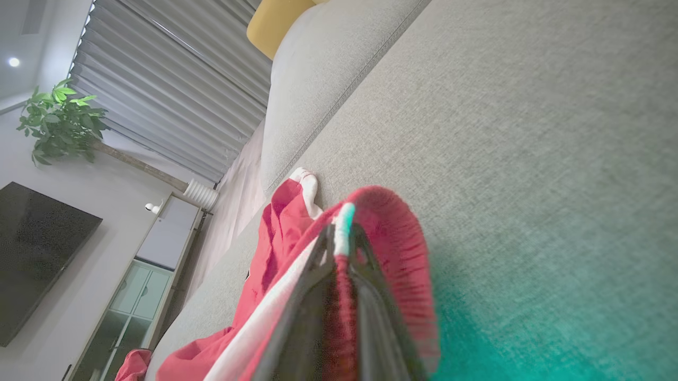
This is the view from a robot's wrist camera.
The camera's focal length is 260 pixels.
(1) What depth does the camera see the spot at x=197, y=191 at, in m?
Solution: 3.128 m
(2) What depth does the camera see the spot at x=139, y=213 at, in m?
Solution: 2.725 m
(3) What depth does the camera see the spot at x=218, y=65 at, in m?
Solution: 3.090 m
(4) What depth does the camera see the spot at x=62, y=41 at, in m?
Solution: 2.630 m
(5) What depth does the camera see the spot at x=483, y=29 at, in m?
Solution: 0.163 m
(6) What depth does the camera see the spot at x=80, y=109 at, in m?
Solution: 2.498 m
